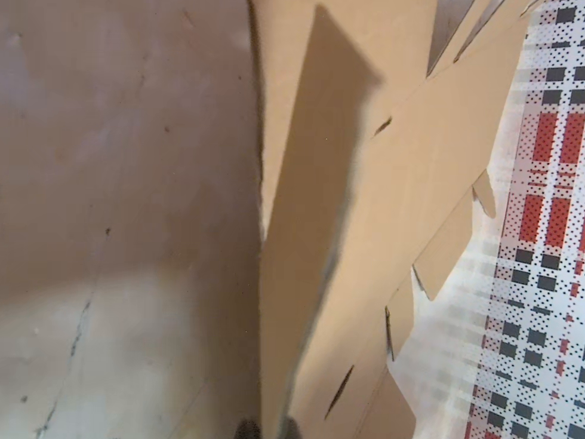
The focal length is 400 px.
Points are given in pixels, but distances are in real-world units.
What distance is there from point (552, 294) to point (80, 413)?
2.261 feet

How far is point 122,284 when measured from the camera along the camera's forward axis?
12.1 centimetres

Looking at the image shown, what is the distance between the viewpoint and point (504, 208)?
58.9cm

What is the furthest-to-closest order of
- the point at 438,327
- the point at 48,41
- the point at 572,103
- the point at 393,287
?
the point at 572,103 → the point at 438,327 → the point at 393,287 → the point at 48,41

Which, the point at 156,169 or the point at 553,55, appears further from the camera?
the point at 553,55

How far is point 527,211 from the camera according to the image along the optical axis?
2.140ft

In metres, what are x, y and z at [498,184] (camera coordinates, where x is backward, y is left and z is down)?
(-0.541, -0.264, -0.042)

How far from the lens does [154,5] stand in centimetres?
11.4

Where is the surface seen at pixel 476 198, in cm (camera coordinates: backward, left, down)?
(-44.6, -19.5, -2.1)

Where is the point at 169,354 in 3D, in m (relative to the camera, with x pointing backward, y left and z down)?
(-0.141, 0.044, 0.045)

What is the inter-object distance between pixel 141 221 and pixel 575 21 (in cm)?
72.5

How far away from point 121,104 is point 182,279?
0.192ft

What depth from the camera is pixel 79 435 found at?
4.65 inches

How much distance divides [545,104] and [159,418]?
2.280 ft

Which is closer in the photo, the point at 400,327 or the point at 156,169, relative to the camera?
the point at 156,169

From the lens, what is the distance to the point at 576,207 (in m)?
0.618

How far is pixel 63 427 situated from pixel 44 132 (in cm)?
7.9

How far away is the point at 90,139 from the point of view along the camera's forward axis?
106 millimetres

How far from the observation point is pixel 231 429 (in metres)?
0.176

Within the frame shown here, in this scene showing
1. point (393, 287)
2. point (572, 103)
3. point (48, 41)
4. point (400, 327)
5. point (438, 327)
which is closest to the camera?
point (48, 41)

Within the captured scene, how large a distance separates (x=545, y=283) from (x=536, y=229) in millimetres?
77

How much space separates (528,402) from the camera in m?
0.654

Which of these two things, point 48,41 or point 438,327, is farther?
point 438,327
